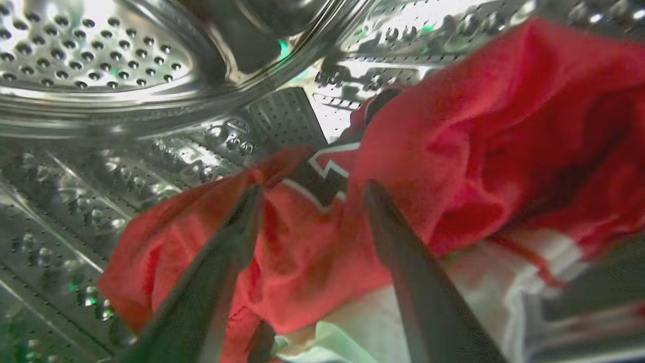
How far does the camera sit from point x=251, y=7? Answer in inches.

10.3 in

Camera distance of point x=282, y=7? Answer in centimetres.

27.1 cm

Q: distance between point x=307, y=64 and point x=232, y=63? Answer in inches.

3.5 in

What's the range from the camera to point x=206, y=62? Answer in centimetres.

28.6 cm

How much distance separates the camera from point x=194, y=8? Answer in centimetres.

24.5 cm

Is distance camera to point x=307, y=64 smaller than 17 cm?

no

